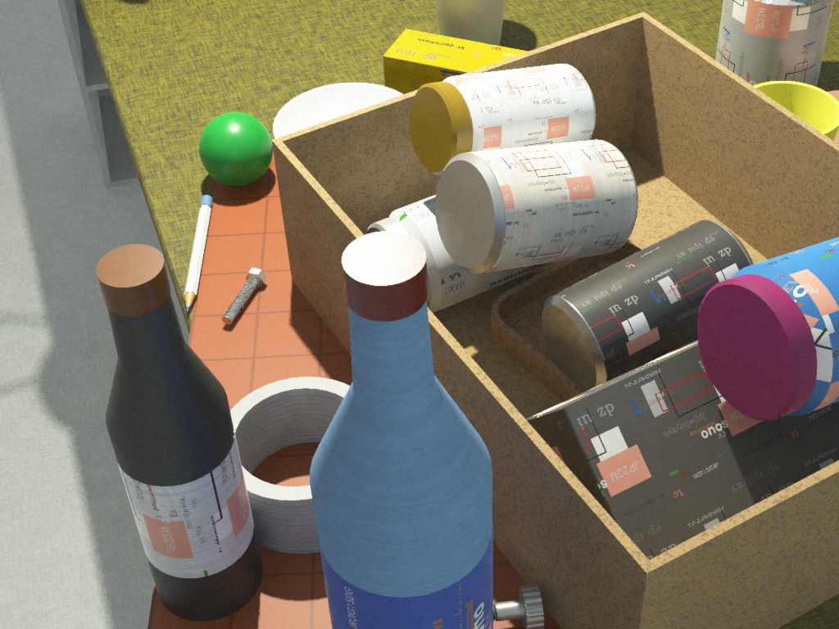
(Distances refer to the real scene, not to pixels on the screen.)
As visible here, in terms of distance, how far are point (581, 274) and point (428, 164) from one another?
147 mm

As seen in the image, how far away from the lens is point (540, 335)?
33.19 inches

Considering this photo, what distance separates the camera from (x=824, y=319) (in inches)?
23.93

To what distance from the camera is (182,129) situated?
105.3 centimetres

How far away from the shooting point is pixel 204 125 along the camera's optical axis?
1.056m

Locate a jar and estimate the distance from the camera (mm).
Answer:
(500, 112), 791 mm

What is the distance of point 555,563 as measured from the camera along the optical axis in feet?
2.151

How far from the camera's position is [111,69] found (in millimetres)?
1129

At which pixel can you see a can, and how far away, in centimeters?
[639, 304], 74.8 centimeters

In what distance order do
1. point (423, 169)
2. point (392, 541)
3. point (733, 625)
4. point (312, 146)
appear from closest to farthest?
point (392, 541)
point (733, 625)
point (312, 146)
point (423, 169)

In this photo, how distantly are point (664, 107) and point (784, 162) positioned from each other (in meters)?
0.127

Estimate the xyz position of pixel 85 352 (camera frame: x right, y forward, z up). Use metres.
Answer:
(-0.545, 2.067, -0.062)

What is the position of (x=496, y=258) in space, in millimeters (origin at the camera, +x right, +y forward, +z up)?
(46, 753, 33)

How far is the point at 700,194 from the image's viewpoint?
938 mm

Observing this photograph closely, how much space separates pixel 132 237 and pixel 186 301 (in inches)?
57.18

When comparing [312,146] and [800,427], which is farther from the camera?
[312,146]

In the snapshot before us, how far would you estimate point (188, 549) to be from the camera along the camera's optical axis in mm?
652

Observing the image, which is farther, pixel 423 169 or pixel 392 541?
pixel 423 169

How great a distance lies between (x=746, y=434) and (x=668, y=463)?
0.163 ft
